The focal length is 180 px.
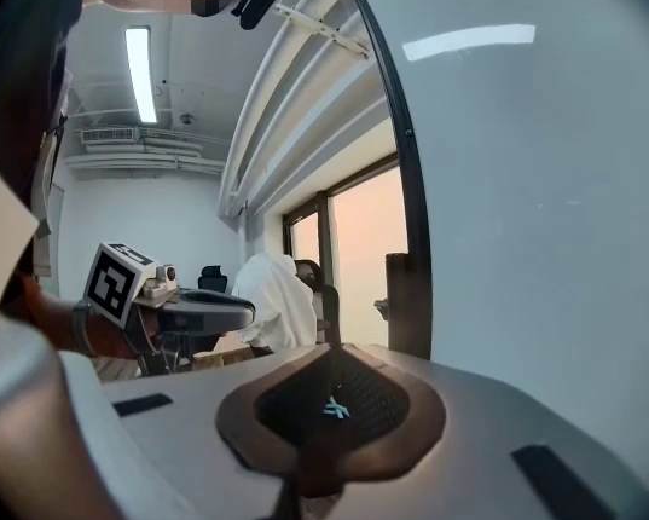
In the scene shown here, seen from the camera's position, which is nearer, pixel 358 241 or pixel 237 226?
pixel 358 241

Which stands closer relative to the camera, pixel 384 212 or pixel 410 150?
pixel 410 150

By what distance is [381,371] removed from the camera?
0.070 metres

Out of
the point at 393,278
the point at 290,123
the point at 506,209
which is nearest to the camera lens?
the point at 506,209

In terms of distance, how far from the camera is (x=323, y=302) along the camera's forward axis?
960 millimetres

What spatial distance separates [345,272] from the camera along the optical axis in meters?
1.570

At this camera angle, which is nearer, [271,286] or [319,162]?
[271,286]

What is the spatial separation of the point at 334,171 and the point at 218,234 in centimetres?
247.9

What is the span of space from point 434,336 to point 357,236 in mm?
1328

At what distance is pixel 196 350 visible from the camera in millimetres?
204

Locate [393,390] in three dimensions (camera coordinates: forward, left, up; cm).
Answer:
(6.1, -2.7, -5.3)

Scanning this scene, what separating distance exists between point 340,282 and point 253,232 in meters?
1.894

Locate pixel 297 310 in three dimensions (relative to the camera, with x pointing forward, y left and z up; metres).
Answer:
(0.794, 0.119, -0.222)

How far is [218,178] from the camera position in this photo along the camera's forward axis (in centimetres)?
290.5

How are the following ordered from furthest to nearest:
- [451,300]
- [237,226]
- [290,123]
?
[237,226], [290,123], [451,300]

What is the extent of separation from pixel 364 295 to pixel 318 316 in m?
0.573

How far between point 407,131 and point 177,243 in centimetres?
342.1

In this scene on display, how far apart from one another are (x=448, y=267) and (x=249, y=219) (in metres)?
3.187

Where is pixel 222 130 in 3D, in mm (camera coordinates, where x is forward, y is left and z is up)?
(2359, 1656, 2046)

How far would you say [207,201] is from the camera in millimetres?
2810

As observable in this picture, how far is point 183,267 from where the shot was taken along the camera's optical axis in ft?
8.401

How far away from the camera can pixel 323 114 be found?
953 millimetres

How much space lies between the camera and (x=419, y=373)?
65 mm
